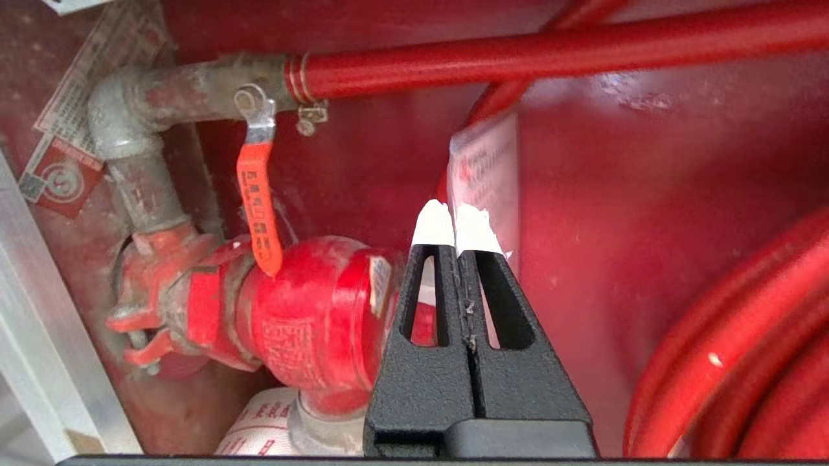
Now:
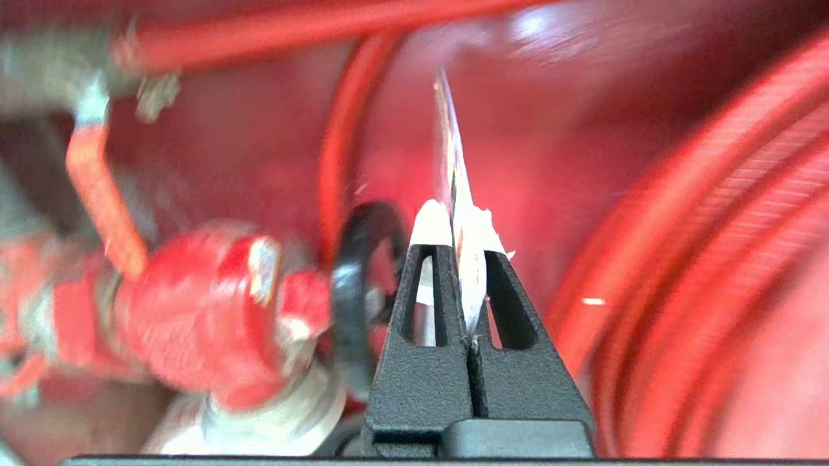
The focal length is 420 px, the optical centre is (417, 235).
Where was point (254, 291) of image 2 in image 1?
[371, 303]
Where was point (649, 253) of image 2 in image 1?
[790, 314]
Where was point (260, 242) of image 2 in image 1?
[377, 258]
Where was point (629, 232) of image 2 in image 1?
[765, 289]
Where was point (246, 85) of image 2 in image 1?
[375, 110]
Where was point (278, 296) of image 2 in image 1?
[387, 310]
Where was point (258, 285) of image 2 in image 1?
[374, 297]
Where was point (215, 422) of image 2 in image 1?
[303, 422]
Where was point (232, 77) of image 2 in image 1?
[364, 101]
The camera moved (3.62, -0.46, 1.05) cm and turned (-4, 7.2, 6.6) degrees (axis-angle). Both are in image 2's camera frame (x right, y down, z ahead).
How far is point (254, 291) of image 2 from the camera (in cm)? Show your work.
Same point in image 1: (371, 303)
Lens distortion: small
Corrected for the turn = (371, 303) rotated by (4, -7.2, -6.6) degrees = (324, 282)
Shift in x = 324 - 254 = 70 px
Pixels from centre = 324 - 417 = -93 px
Depth = (focal length * move right - pixels from centre * move ahead) / shift = (420 * 3.62 - (-93) * 1.05) / 70 = (1520.4 - (-97.65)) / 70 = 1618.05 / 70 = 23.1 cm
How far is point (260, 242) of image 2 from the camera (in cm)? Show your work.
Same point in image 1: (377, 258)
Lens distortion: small
Corrected for the turn = (377, 258) rotated by (4, -7.2, -6.6) degrees = (324, 236)
Shift in x = 324 - 260 = 64 px
Pixels from centre = 324 - 417 = -93 px
Depth = (focal length * move right - pixels from centre * move ahead) / shift = (420 * 3.62 - (-93) * 1.05) / 64 = (1520.4 - (-97.65)) / 64 = 1618.05 / 64 = 25.3 cm
